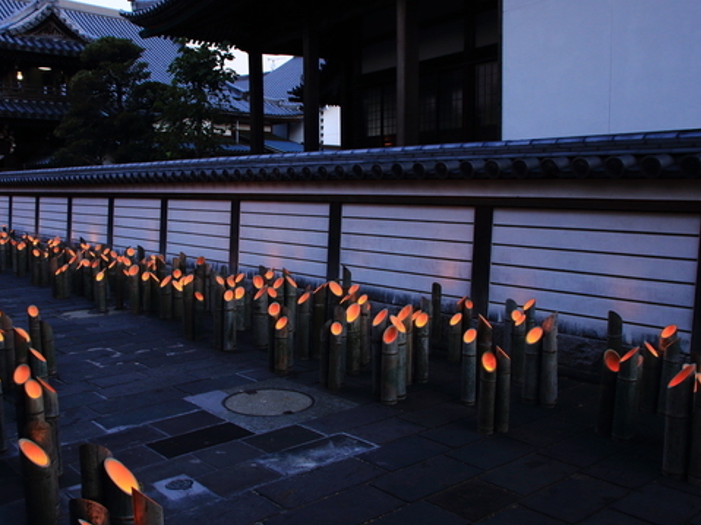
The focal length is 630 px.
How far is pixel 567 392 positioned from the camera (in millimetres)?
6508

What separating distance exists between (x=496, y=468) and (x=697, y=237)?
3.47 m

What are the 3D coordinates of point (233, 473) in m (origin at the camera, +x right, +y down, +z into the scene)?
(-0.84, 1.52, 4.49)

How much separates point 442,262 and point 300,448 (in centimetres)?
447

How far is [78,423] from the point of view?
545cm

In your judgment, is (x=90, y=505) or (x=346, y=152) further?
(x=346, y=152)

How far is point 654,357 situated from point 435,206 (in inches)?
151

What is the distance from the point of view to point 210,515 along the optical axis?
12.8 feet

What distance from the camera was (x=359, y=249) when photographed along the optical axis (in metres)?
10.2

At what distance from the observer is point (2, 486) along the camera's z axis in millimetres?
4252

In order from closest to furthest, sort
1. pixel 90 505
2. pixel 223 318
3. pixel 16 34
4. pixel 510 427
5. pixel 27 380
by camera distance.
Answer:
pixel 90 505
pixel 27 380
pixel 510 427
pixel 223 318
pixel 16 34

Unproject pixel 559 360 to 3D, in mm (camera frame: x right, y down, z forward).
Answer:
(2412, 1135, 7471)

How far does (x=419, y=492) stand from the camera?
167 inches

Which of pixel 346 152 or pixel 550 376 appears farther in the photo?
pixel 346 152

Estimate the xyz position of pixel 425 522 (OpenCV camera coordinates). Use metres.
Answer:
(0.45, 1.58, 3.85)

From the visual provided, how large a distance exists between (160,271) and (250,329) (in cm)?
281

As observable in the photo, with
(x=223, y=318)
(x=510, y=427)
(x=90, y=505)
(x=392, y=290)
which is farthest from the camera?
(x=392, y=290)

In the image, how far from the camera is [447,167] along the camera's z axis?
832cm

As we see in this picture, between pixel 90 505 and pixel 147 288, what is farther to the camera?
pixel 147 288

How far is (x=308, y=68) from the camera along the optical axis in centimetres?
1246

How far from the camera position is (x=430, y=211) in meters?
9.00

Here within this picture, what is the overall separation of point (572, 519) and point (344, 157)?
708 centimetres

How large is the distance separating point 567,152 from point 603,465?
3621 mm
